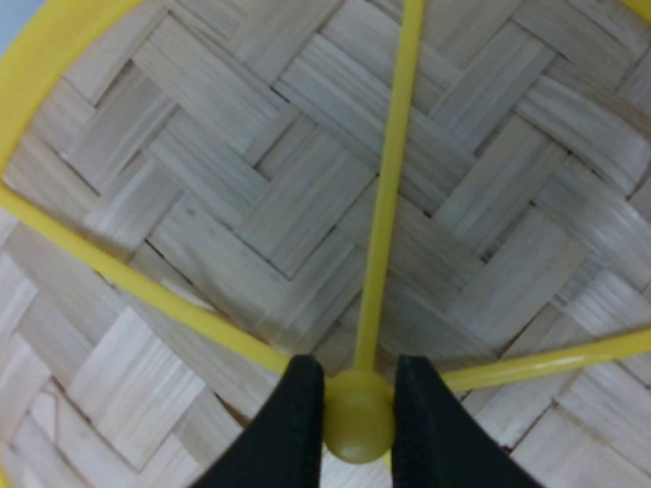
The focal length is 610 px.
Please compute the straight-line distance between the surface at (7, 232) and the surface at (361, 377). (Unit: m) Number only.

0.083

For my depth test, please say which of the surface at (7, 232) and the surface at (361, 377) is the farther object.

surface at (7, 232)

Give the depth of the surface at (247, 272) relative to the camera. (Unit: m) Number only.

0.126

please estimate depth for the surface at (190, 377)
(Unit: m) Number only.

0.128

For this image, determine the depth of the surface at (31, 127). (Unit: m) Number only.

0.135

